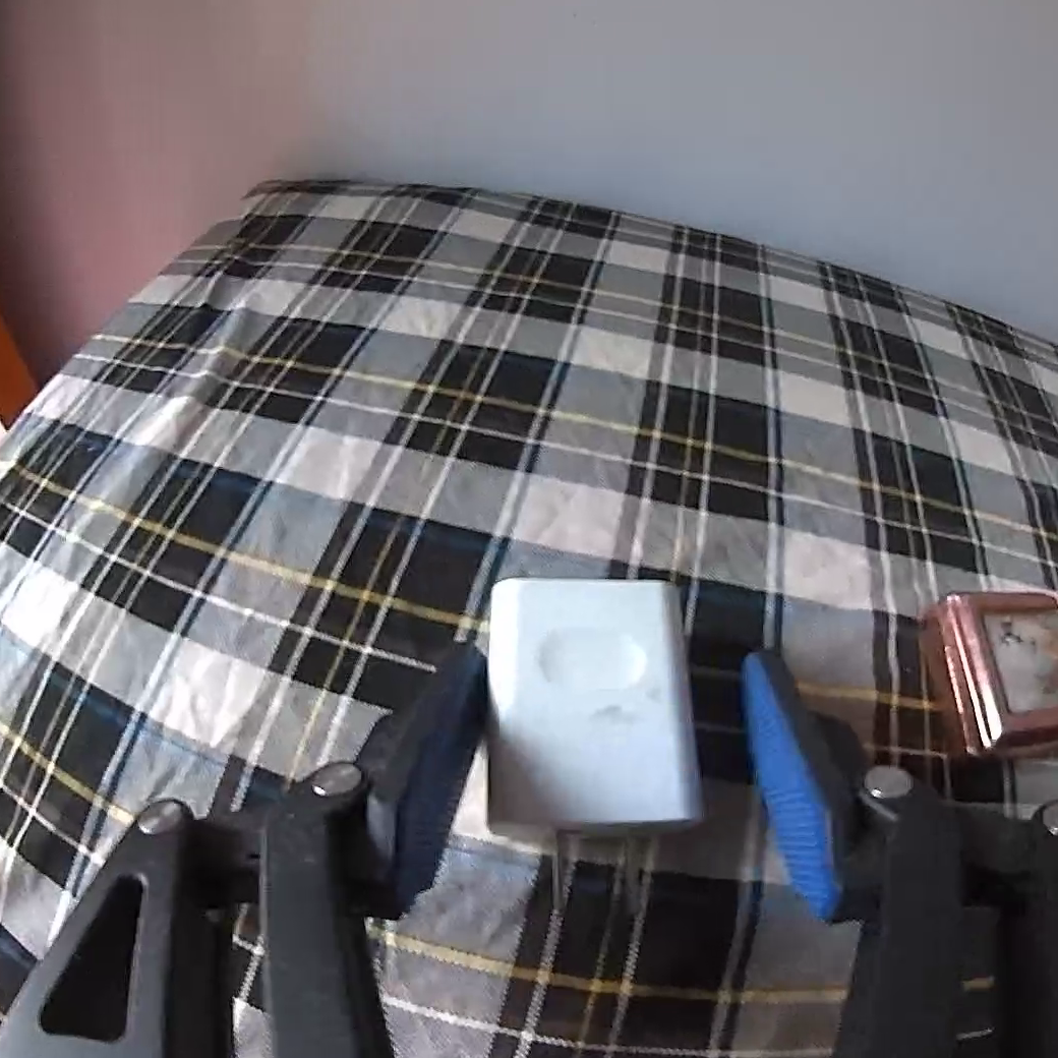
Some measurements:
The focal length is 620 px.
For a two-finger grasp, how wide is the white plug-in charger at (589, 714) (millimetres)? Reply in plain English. Just about 35 mm.
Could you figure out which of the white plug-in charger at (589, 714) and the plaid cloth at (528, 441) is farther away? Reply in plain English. It's the plaid cloth.
